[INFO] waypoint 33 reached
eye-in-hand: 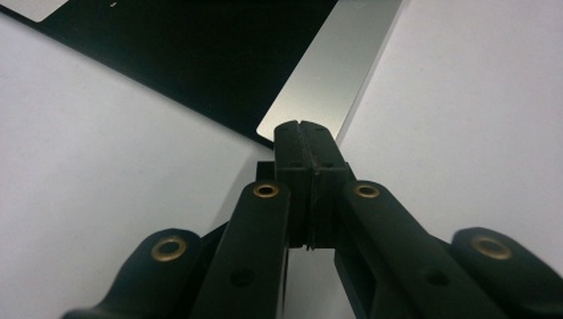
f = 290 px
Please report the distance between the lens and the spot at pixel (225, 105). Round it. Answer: around 5 inches
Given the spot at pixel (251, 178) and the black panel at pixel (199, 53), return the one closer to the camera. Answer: the spot at pixel (251, 178)
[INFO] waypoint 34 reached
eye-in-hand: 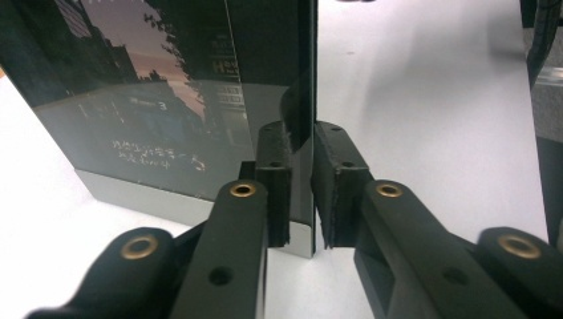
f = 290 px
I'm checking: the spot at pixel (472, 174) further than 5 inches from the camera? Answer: yes
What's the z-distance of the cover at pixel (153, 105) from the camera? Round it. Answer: around 5 inches
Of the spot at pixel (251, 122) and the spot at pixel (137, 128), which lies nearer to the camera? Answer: the spot at pixel (251, 122)
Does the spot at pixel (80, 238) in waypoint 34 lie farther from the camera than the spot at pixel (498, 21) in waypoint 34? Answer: no
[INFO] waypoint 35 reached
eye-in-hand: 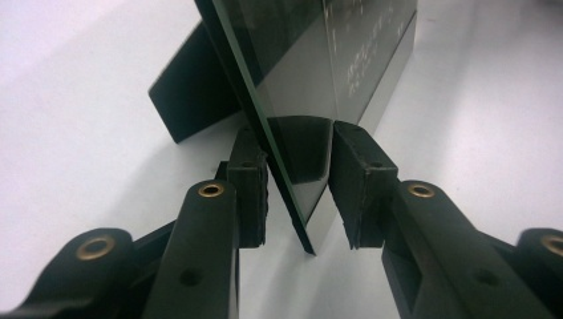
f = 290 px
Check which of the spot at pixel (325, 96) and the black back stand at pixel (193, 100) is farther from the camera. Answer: the black back stand at pixel (193, 100)
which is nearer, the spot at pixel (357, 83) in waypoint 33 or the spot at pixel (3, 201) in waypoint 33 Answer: the spot at pixel (3, 201) in waypoint 33
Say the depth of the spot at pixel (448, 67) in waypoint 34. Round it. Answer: around 9 inches
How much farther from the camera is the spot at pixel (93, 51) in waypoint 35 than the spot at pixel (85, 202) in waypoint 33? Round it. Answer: 4 inches
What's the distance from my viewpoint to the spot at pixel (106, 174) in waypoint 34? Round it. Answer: around 7 inches
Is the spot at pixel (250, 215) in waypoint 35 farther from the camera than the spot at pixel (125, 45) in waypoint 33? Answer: no
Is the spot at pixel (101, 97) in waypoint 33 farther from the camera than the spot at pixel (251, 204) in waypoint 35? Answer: yes
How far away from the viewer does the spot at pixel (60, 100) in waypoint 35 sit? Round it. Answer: around 7 inches
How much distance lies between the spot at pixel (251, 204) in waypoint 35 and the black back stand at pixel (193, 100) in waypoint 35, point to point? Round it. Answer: around 4 inches
